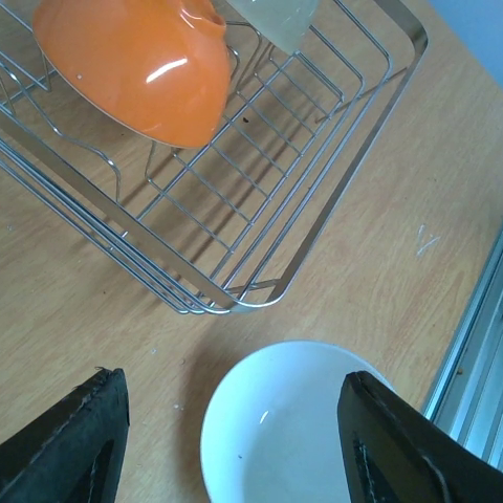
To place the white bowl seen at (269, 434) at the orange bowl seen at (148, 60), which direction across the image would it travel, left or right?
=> left
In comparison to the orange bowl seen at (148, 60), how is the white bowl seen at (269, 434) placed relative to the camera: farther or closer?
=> farther
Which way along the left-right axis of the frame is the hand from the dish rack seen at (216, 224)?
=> right
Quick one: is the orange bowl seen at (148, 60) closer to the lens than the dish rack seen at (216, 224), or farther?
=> closer
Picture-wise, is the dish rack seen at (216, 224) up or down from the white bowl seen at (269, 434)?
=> up
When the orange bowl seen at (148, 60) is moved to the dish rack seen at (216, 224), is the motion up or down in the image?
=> down
